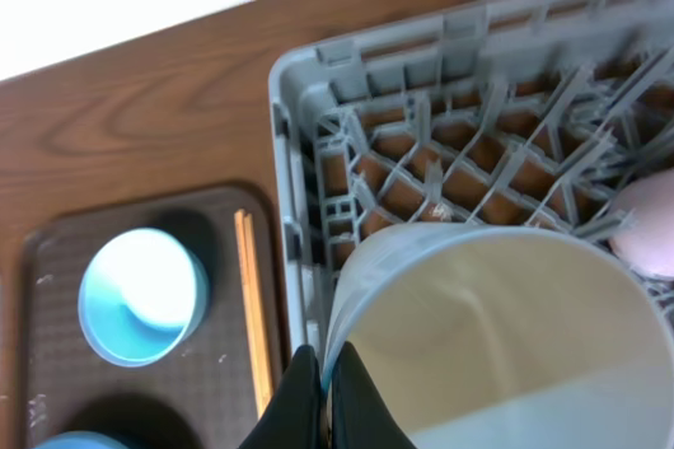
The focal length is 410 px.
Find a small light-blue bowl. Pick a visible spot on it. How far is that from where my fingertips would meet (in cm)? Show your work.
Where the fingertips would meet: at (315, 378), depth ≈ 9.5 cm
Small light-blue bowl: at (144, 286), depth ≈ 42.0 cm
Ahead = object depth - fingertip depth = 42.0 - 9.5 = 32.5 cm
Right of the fingertips ≈ -17.6 cm
Down from the fingertips ≈ 2.6 cm
Distance = √(ahead² + right² + down²) = √(32.5² + (-17.6)² + 2.6²) = 37.1 cm
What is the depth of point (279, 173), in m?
0.305
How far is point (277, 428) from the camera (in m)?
0.061
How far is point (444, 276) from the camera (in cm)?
16.3
